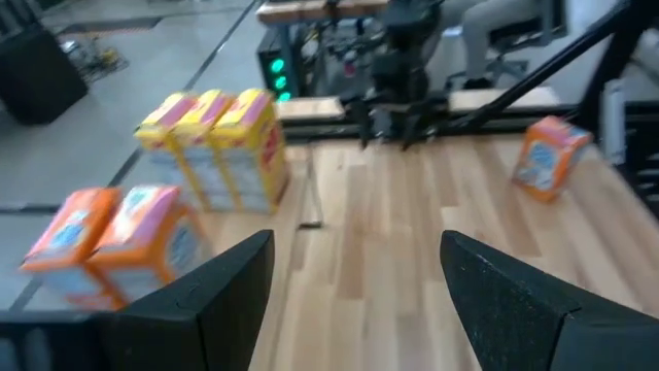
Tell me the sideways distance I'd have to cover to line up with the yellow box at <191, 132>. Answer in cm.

Probably 15 cm left.

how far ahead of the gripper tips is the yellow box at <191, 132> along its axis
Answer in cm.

Around 24 cm to go.

